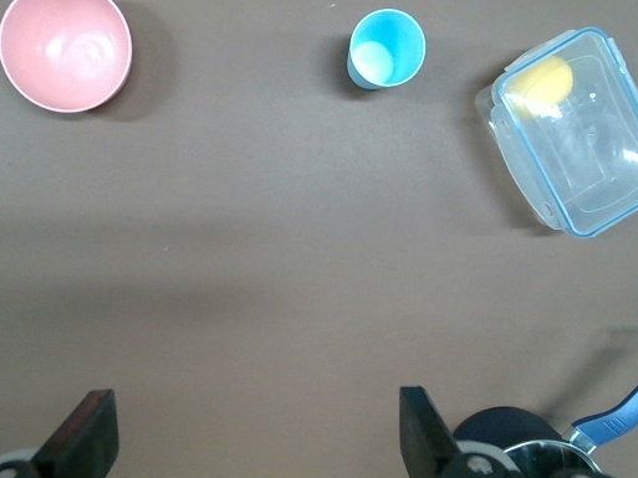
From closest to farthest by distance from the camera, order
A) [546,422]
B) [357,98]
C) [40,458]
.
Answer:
[40,458], [357,98], [546,422]

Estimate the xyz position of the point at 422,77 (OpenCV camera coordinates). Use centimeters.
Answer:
(12.2, -19.2, 56.9)

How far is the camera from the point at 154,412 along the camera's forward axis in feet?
1.951

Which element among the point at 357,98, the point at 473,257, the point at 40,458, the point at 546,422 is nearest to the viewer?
the point at 40,458

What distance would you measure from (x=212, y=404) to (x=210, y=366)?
0.049 meters

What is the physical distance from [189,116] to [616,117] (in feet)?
1.572

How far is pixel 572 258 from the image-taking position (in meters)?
0.619

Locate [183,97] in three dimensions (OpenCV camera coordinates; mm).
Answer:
(-158, -165, 545)

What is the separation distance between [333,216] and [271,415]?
26.2 centimetres

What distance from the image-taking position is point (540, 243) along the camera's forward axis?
2.010ft

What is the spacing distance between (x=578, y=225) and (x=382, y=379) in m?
0.291

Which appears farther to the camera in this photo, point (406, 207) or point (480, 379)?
point (480, 379)

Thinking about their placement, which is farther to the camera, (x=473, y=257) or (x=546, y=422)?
(x=546, y=422)

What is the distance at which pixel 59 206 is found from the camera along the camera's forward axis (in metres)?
0.548

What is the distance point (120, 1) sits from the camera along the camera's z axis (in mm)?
522

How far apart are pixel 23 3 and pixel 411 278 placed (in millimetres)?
528

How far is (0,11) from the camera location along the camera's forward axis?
0.510 metres

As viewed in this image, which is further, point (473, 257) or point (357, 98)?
point (473, 257)

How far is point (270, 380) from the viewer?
60.3cm

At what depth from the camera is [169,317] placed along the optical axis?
0.579m

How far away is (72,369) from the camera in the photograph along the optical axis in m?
0.577

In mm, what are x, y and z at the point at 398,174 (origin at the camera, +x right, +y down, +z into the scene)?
(95, -78, 583)

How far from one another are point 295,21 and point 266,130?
13.0 cm
